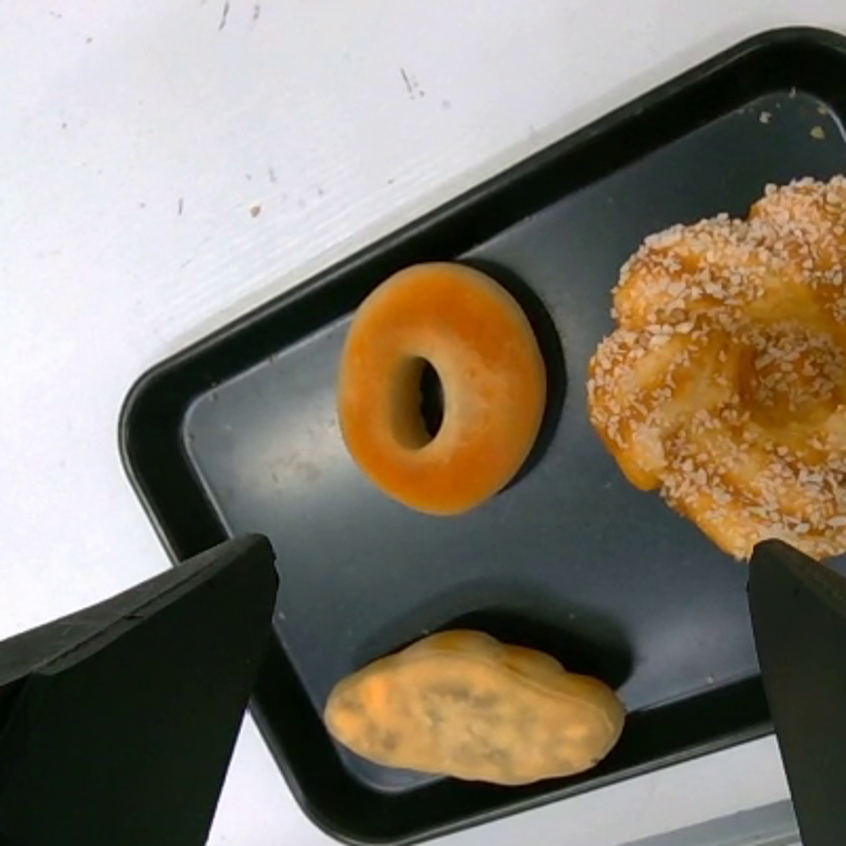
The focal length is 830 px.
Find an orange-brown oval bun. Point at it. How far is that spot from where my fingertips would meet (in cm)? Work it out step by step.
Where the fingertips would meet: at (507, 556), depth ≈ 14.9 cm
Orange-brown oval bun: at (475, 709), depth ≈ 33.0 cm
Ahead = object depth − fingertip depth = 33.0 − 14.9 = 18.1 cm
Right of the fingertips ≈ -2.0 cm
Down from the fingertips ≈ 8.5 cm
Distance = √(ahead² + right² + down²) = √(18.1² + (-2.0)² + 8.5²) = 20.1 cm
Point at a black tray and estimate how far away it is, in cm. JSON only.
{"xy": [543, 562], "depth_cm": 35.2}
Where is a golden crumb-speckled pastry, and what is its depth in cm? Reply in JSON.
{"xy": [806, 361], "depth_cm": 27.2}
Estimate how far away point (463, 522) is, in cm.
35.7
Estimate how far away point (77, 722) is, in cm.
9.0
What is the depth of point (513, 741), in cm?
32.9
